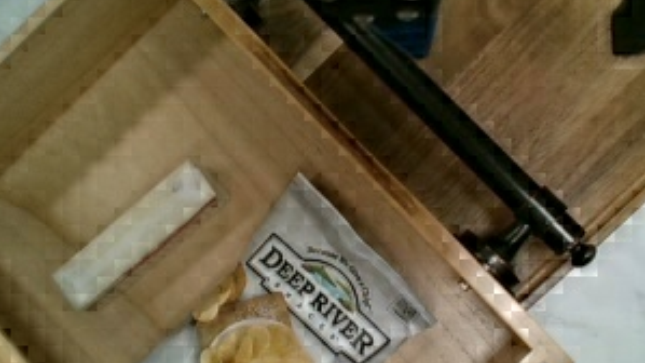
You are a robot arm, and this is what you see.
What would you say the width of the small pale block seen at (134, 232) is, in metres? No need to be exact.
It measures about 0.03 metres.
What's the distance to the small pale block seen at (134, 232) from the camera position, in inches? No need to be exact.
Somewhere near 17 inches.
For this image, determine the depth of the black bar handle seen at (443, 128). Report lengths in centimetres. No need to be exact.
Estimated at 39 centimetres.
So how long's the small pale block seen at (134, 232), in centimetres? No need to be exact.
Probably 12 centimetres.
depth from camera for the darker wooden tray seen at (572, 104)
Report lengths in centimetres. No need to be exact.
It's about 46 centimetres away.
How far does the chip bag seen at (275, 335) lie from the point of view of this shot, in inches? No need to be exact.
It's roughly 16 inches from the lens.
